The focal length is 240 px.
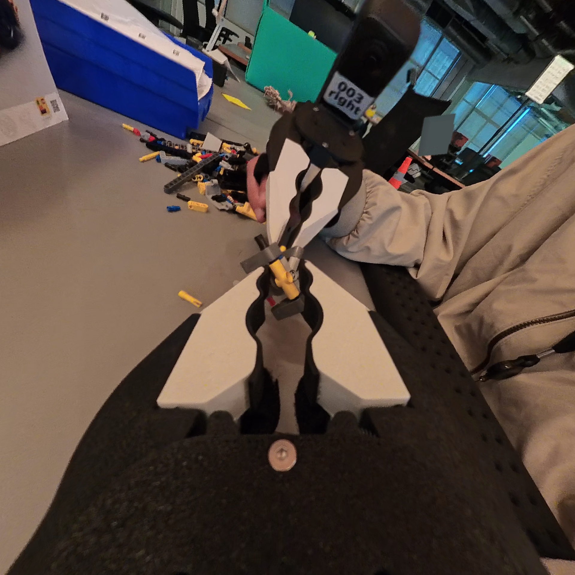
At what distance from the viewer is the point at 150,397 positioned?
0.064m

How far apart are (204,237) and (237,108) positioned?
661 millimetres

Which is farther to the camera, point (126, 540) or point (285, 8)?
point (285, 8)

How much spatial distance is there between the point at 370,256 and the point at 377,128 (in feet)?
4.376

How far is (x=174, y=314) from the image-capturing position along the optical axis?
7.76 inches

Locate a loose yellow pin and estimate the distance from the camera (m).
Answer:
[190, 298], 0.208 m

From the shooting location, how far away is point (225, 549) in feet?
0.127

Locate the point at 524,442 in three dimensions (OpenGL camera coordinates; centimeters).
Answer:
(23.6, -15.5, -24.1)

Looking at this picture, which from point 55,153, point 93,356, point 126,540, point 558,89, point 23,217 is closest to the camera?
point 126,540

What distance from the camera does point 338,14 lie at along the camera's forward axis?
431.1cm

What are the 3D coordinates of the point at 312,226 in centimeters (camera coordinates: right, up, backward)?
(1.9, 4.7, -18.5)

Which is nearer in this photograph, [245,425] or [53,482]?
[53,482]

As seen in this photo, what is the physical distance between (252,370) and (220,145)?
1.392 feet

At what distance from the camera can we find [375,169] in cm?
119.9

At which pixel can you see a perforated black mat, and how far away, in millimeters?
(420, 342), 279 millimeters

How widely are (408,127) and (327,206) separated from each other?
1264 mm

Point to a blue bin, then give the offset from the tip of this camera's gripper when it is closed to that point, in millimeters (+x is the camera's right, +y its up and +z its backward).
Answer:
(118, 71), offset (-243, 296, -194)

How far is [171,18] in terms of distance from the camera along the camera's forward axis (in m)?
1.129

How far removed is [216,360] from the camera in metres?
0.075

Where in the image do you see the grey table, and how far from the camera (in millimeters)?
[93,249], 205 millimeters

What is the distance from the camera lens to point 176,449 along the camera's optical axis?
1.98 inches
